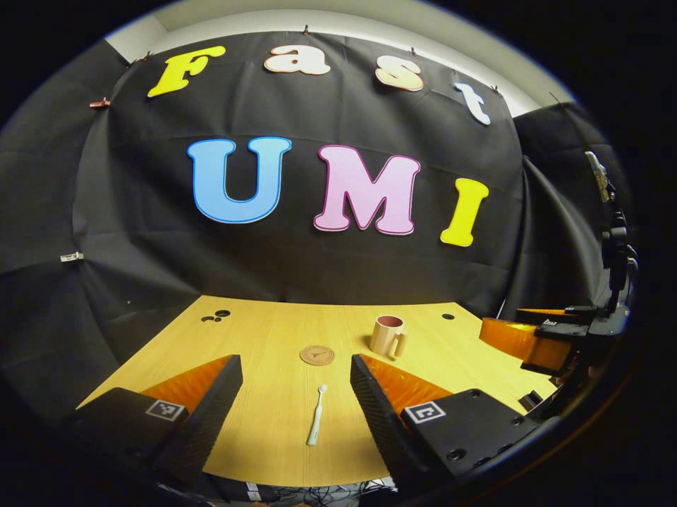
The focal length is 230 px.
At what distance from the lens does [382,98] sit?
0.625 m

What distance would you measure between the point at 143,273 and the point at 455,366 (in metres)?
0.998

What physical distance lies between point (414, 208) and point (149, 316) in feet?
3.385

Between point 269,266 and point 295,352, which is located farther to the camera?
point 269,266

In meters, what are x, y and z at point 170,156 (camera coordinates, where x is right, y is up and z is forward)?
(-0.527, 0.372, 0.519)

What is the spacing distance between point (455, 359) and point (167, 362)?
2.362 feet

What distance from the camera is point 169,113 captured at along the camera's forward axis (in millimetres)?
473

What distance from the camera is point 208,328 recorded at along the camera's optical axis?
525 mm

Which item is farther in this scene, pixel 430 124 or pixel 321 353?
pixel 430 124

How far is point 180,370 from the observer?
32.8 centimetres

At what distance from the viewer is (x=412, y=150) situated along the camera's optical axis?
2.283ft

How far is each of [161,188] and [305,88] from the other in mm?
627

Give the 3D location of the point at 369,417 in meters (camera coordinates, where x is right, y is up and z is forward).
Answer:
(0.022, -0.100, 0.091)

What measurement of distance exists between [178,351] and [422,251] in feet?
2.827

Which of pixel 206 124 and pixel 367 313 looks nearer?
pixel 206 124

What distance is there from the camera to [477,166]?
74.0cm

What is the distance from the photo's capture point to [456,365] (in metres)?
0.460

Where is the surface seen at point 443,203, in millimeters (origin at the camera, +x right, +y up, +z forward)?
(408, 214, 778)

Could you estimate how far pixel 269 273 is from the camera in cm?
74.3

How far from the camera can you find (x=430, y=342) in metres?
0.612

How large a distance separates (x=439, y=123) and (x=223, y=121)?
77.3 centimetres
